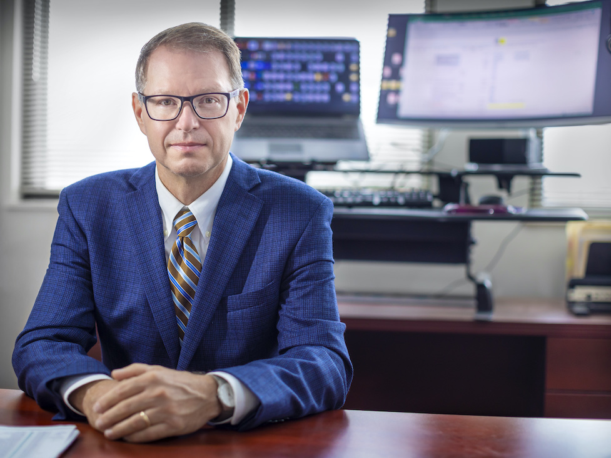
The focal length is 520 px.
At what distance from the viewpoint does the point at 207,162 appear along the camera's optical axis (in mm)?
1036

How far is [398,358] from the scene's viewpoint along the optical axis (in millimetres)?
1926

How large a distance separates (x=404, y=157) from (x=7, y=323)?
1943 millimetres

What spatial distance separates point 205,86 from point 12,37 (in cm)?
183

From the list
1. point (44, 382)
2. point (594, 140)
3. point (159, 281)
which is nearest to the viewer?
point (44, 382)

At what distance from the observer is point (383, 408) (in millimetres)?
1898

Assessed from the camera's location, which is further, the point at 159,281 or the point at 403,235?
the point at 403,235

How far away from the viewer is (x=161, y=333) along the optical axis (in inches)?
38.7

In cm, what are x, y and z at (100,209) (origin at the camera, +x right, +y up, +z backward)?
(-43, 4, -108)

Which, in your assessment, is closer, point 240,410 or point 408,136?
point 240,410

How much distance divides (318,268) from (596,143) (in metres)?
1.57

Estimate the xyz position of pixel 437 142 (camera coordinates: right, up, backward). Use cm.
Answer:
(55, 36, -216)

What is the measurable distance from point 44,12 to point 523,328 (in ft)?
7.92

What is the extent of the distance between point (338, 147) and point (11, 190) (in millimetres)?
1568

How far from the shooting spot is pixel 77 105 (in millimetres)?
2379

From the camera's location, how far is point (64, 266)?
1.02 meters

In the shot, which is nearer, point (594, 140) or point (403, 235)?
point (403, 235)

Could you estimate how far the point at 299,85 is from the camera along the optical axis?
184 centimetres

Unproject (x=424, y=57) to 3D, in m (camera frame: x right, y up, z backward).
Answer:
(0.40, 0.58, -1.76)

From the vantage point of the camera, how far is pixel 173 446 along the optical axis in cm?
63

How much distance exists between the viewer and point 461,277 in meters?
2.14

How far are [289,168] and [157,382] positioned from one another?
1.15m

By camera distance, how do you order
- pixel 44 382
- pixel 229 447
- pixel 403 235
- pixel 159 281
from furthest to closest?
pixel 403 235 → pixel 159 281 → pixel 44 382 → pixel 229 447
